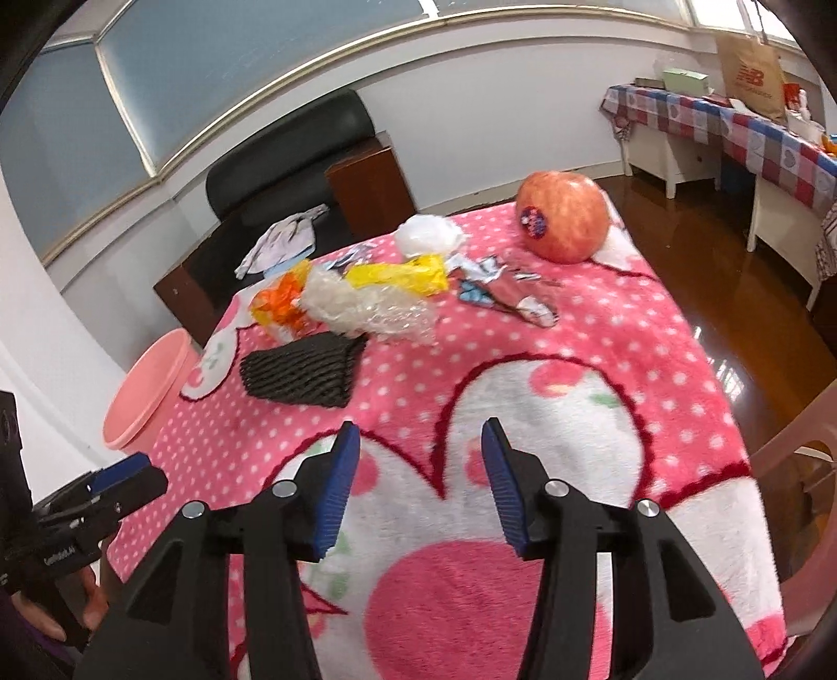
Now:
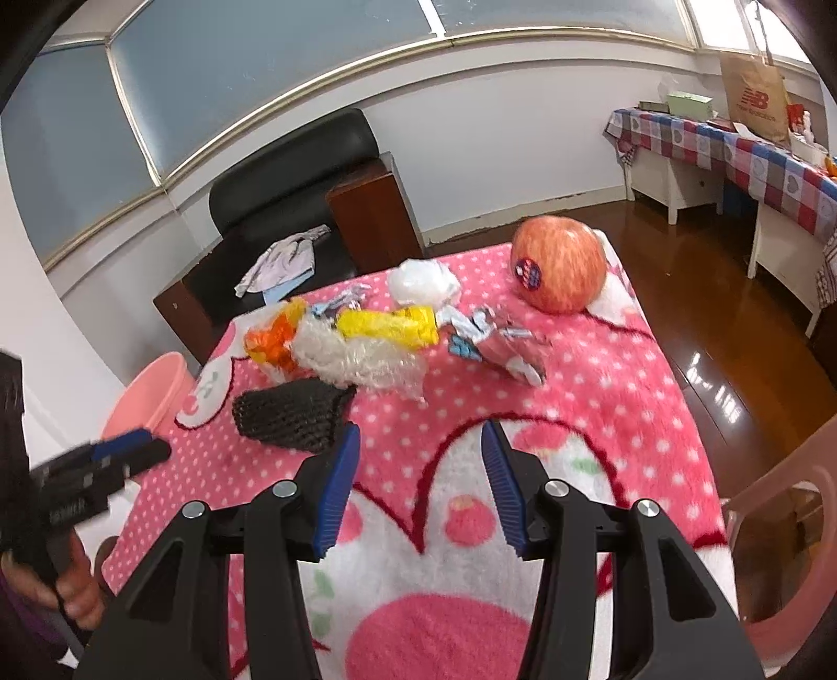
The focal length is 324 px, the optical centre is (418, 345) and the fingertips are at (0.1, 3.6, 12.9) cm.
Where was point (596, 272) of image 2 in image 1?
[600, 221]
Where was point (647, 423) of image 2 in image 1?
[662, 357]
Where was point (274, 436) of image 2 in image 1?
[284, 391]
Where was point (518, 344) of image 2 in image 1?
[529, 285]
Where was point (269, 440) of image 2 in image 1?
[278, 397]
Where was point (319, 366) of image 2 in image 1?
[329, 316]
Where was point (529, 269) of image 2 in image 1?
[535, 217]
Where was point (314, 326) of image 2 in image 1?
[324, 275]
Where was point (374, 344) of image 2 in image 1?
[385, 291]
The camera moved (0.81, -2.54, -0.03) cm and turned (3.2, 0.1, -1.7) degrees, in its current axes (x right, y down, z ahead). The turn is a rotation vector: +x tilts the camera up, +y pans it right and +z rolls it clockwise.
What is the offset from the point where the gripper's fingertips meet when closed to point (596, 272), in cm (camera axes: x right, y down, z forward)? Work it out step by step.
In image 1: (600, 221)
Lens distortion: too large to triangulate
Depth ≈ 21.4 cm
Right of the camera ≈ 13.5 cm
Down from the camera ≈ -5.5 cm
Offset = (right, down, depth) - fingertips = (13.5, -5.5, 21.4) - (0.1, 3.6, 12.9) = (13.4, -9.1, 8.5) cm
Between the fingers? no
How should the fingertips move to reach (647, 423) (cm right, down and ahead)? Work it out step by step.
In image 1: (662, 357)
Lens distortion: too large to triangulate
Depth ≈ 14.7 cm
Right of the camera ≈ 13.1 cm
Down from the camera ≈ 4.5 cm
Offset = (right, down, depth) - fingertips = (13.1, 4.5, 14.7) - (0.1, 3.6, 12.9) = (13.0, 0.9, 1.8) cm
Between the fingers? no
